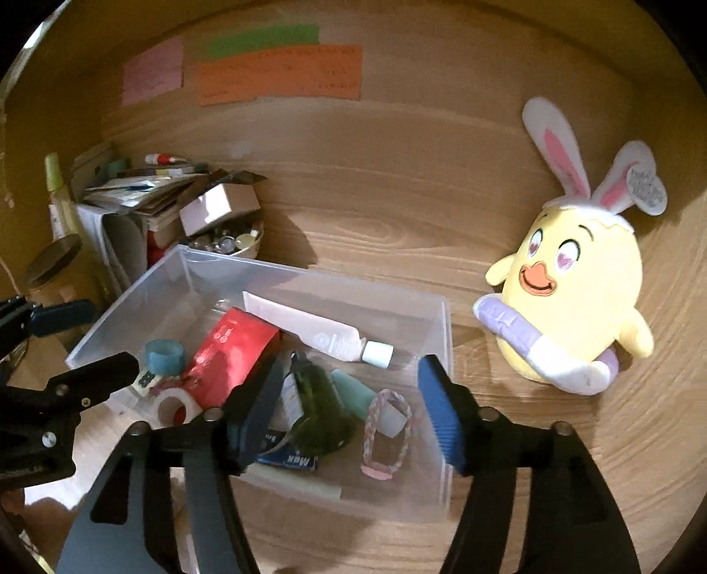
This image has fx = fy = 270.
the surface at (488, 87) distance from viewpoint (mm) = 187
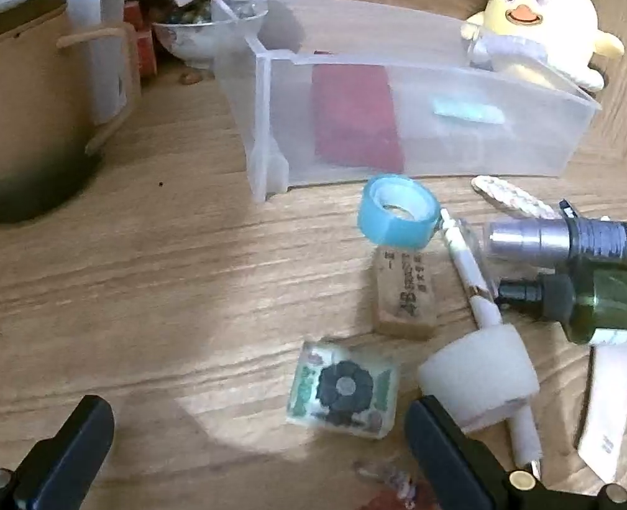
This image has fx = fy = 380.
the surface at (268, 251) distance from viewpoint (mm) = 170
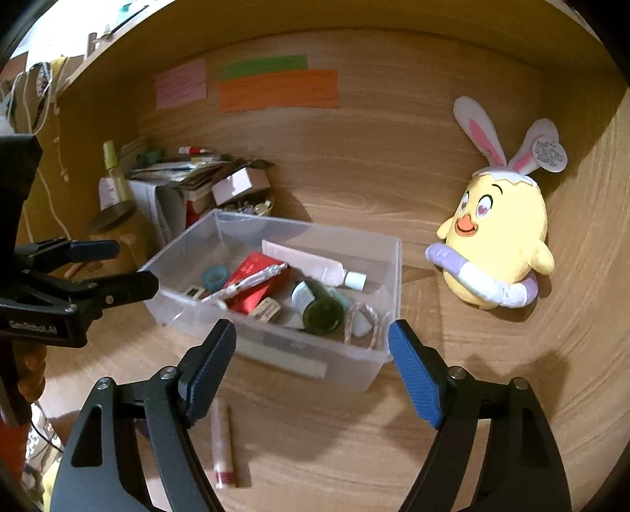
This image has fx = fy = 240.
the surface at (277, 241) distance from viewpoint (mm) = 321
